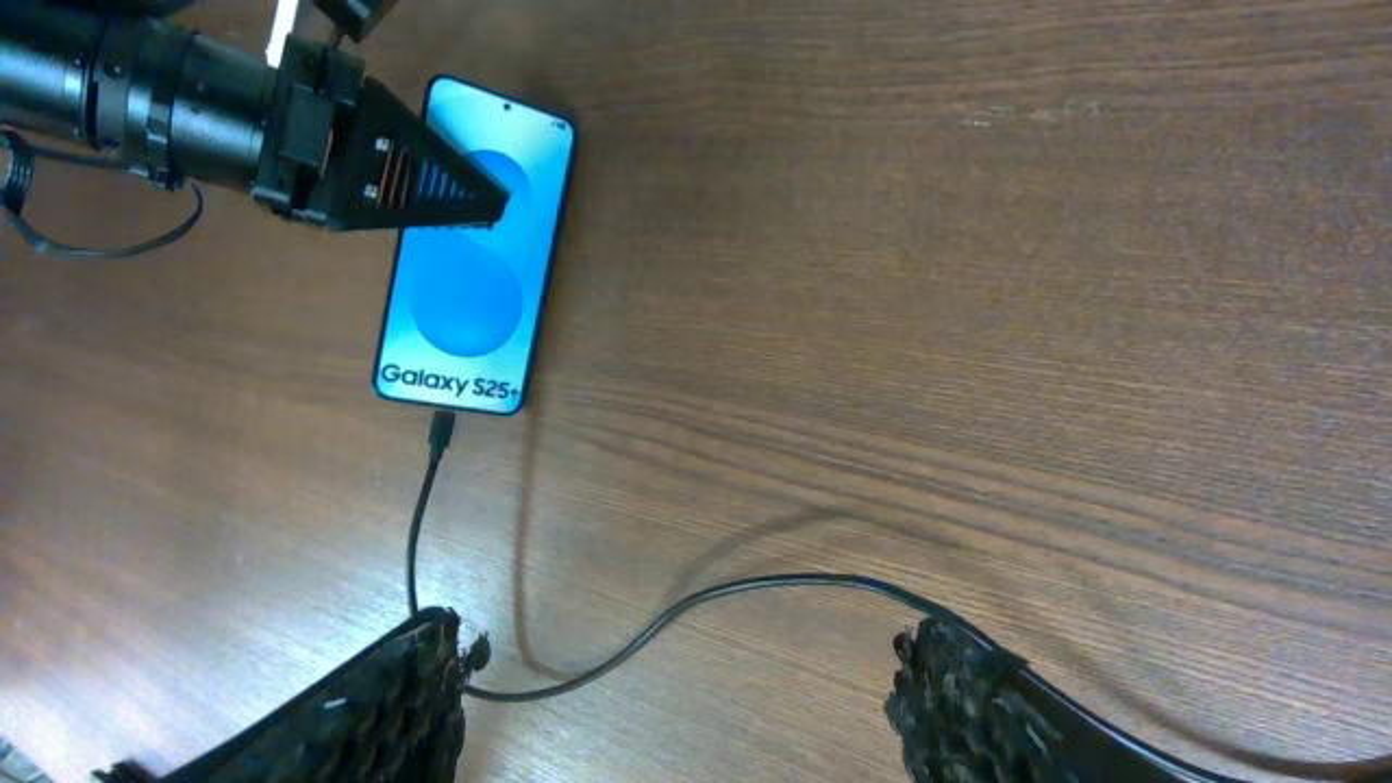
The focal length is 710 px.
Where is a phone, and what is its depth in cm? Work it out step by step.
Location: (466, 296)
Endpoints: (445, 407), (505, 96)
Apparent size = √((505 − 445)² + (407 − 96)²) = 317 px
Physical size ≈ 16.1 cm
Distance from the camera = focal length × physical size ÷ apparent size = 710 × 16.1 ÷ 317 = 36.1 cm
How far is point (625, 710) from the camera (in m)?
0.34
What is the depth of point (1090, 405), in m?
0.26
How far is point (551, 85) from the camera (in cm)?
39.1
